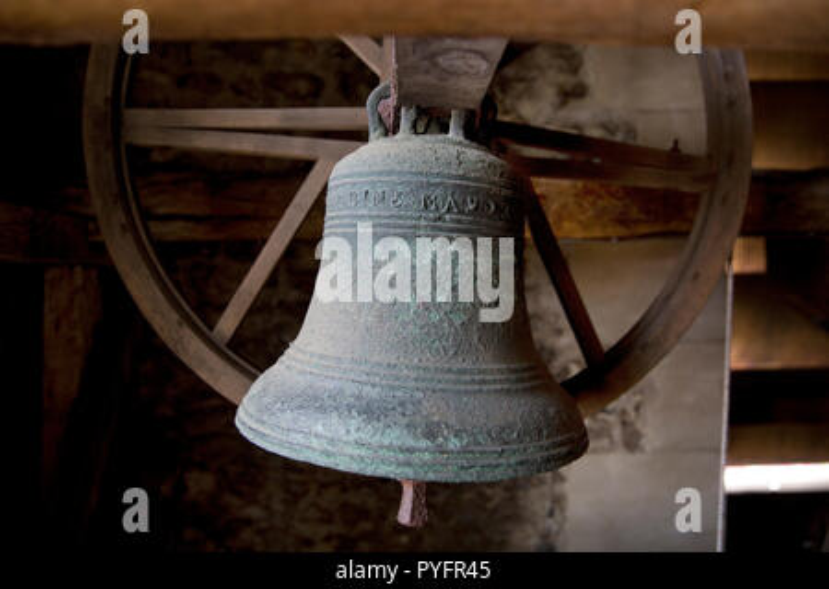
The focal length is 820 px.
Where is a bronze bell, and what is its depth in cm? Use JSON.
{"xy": [413, 341], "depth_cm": 121.0}
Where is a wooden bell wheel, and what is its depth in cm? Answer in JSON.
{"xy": [279, 144], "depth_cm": 175.5}
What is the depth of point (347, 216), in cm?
127.4
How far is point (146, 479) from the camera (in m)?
2.43
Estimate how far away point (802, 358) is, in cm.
243.9
